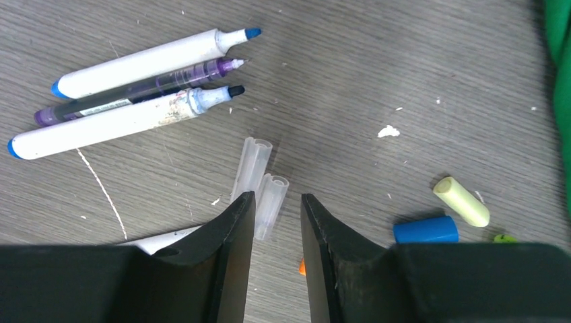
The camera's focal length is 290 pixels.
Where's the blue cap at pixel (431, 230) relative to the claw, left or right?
right

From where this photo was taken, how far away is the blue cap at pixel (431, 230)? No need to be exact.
16 cm

